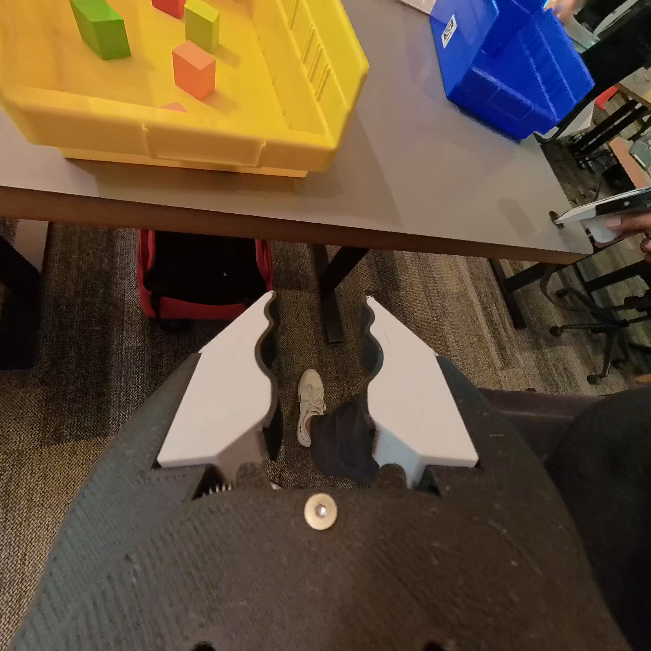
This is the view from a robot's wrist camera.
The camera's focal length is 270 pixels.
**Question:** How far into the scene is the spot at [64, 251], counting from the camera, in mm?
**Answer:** 944 millimeters

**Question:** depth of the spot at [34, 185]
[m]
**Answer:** 0.189 meters

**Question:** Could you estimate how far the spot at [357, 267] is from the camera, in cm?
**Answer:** 141.5 centimeters

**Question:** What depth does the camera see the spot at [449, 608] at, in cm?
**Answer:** 4.0 centimeters

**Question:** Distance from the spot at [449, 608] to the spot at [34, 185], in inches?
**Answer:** 11.8 inches

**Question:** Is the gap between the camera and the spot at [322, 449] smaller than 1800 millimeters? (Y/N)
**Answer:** Y

